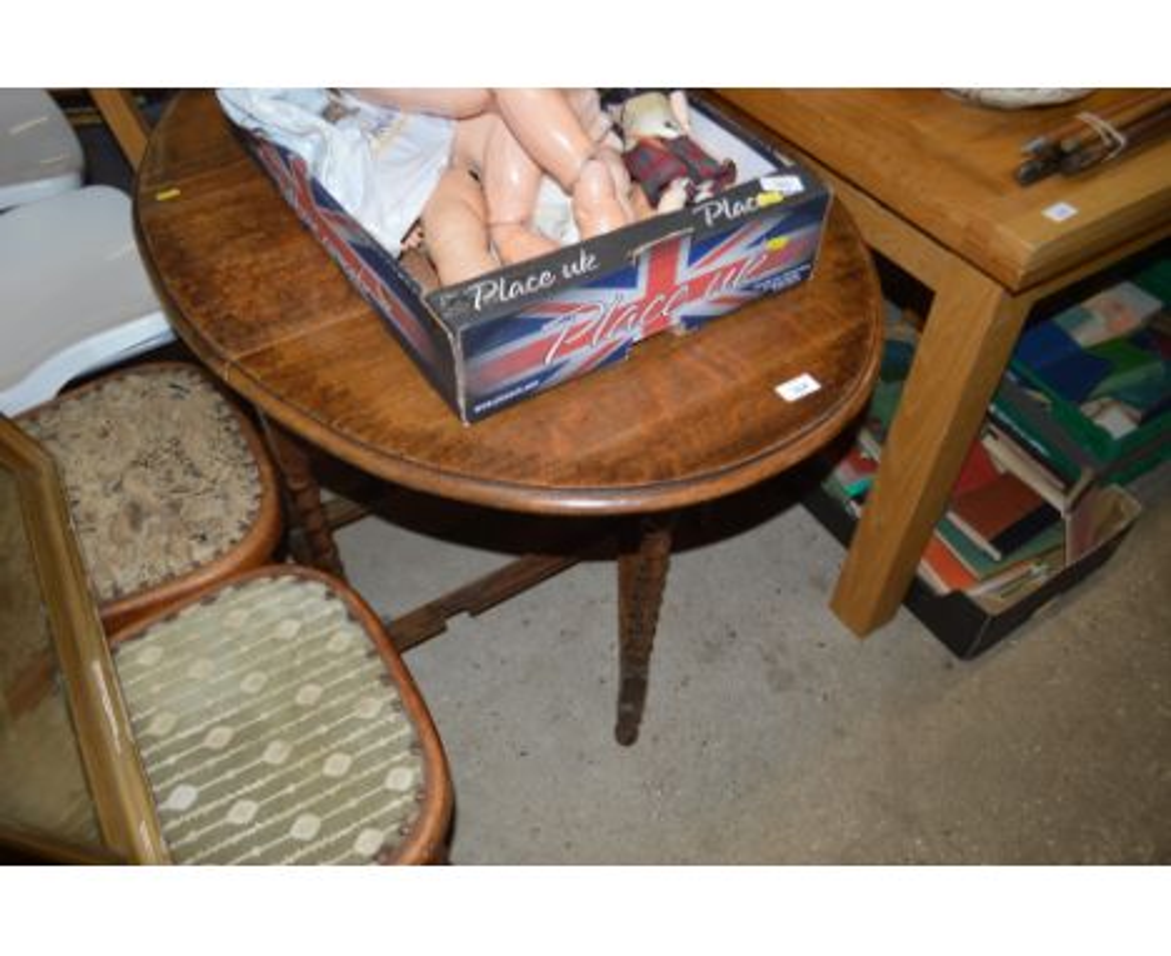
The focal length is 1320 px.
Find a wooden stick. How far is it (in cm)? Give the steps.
Pixel: (1079, 126)
Opposite edges: (1022, 151), (1159, 91)
Size in the image = sqrt((1159 - 1022)**2 + (151 - 91)**2) = 150 px
True size ~ 14.8 cm
Depth = focal length * true size / size in the image = 1320 * 14.8 / 150 = 130.2 cm
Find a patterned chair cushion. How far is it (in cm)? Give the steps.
Pixel: (271, 729)
Opposite edges: (161, 621), (391, 847)
Size in the image = sqrt((391 - 161)**2 + (847 - 621)**2) = 322 px
True size ~ 30.4 cm
Depth = focal length * true size / size in the image = 1320 * 30.4 / 322 = 124.6 cm
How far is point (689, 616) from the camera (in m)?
1.818
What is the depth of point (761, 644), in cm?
178.4
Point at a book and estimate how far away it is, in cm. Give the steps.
Pixel: (984, 559)
Opposite edges: (949, 549), (1062, 546)
Size in the image = sqrt((1062 - 949)**2 + (549 - 546)**2) = 113 px
True size ~ 14.8 cm
Depth = focal length * true size / size in the image = 1320 * 14.8 / 113 = 172.9 cm
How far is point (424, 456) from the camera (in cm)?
115.4
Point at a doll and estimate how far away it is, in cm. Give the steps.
Pixel: (519, 168)
Opposite edges: (354, 93), (629, 181)
Size in the image = sqrt((629 - 354)**2 + (181 - 93)**2) = 289 px
True size ~ 28.0 cm
Depth = focal length * true size / size in the image = 1320 * 28.0 / 289 = 127.9 cm
